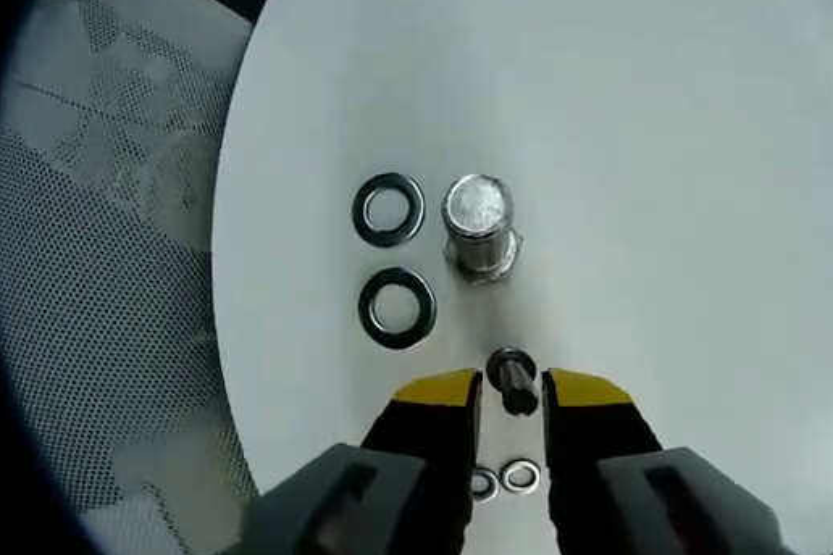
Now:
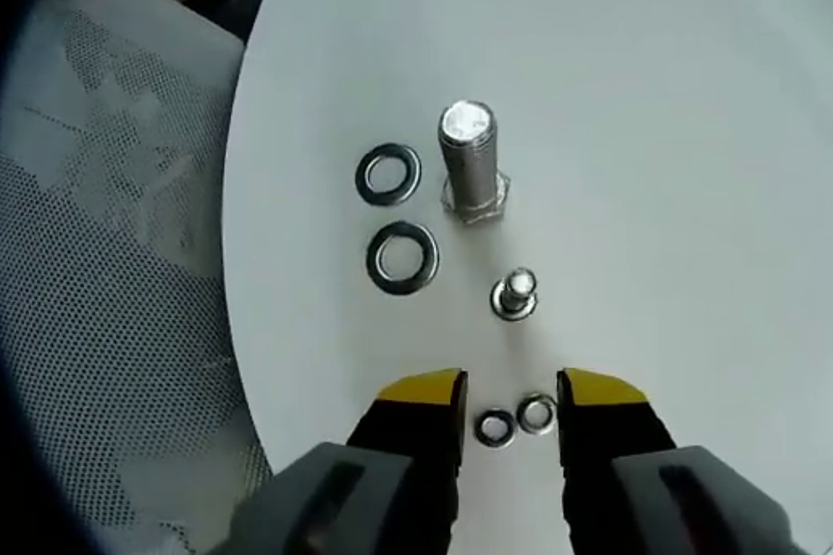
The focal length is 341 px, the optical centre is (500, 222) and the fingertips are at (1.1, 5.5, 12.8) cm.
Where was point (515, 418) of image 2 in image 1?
[498, 476]
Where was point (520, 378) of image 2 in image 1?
[506, 441]
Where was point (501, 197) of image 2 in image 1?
[510, 259]
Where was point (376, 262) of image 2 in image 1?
[370, 309]
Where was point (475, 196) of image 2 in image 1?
[481, 263]
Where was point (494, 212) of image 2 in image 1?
[501, 275]
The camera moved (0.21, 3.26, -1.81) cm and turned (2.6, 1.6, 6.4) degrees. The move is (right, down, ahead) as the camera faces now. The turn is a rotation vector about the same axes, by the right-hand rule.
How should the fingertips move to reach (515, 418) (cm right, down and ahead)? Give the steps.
Match in image 1: (498, 476)
Lens distortion: too large to triangulate
Depth ≈ 13.6 cm
Right of the camera ≈ 0.7 cm
Down from the camera ≈ 8.9 cm
Offset = (right, down, depth) - fingertips = (0.7, 8.9, 13.6) - (1.1, 5.5, 12.8) = (-0.4, 3.4, 0.8) cm
Between the fingers? no
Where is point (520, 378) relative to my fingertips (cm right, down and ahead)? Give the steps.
Match in image 1: (506, 441)
Lens distortion: too large to triangulate
Depth ≈ 14.2 cm
Right of the camera ≈ 0.9 cm
Down from the camera ≈ 7.0 cm
Offset = (right, down, depth) - fingertips = (0.9, 7.0, 14.2) - (1.1, 5.5, 12.8) = (-0.2, 1.5, 1.4) cm
Between the fingers? maybe
